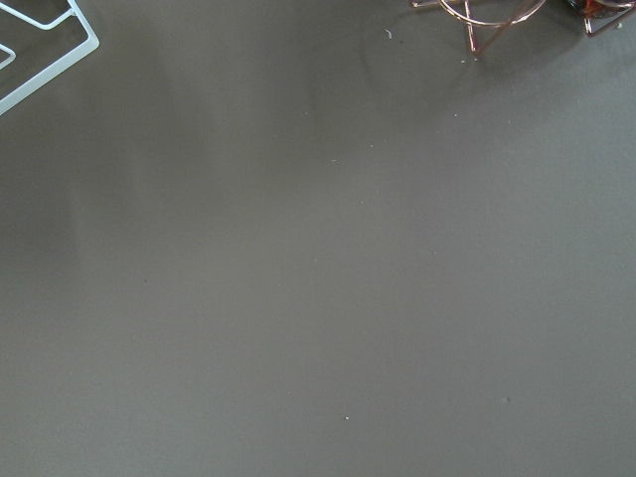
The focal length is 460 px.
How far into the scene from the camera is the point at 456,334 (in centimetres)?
36.9

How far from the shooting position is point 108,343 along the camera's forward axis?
37.6cm

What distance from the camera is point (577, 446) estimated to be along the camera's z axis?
1.227 feet

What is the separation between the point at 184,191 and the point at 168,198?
0.014 m

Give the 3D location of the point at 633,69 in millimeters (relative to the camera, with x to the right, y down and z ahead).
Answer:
(242, -132, 353)

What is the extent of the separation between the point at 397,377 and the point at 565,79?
267 mm

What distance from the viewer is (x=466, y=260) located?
0.365 meters

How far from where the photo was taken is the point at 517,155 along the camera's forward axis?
0.359m

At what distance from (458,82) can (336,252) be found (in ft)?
0.530

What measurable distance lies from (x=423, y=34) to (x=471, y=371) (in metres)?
0.267

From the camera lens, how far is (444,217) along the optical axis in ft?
1.192

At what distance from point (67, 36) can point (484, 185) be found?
1.130ft

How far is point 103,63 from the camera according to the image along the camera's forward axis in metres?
0.360

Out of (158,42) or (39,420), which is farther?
(39,420)

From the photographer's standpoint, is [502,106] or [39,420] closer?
[502,106]

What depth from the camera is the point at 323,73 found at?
35.8cm

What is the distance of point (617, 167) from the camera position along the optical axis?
35.8cm

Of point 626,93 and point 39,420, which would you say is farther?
point 39,420

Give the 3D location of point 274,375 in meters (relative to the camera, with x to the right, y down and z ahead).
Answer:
(-0.035, 0.109, 0.375)

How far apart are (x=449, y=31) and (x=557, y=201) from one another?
0.512 feet

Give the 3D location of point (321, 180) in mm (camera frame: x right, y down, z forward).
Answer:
(2, -48, 363)
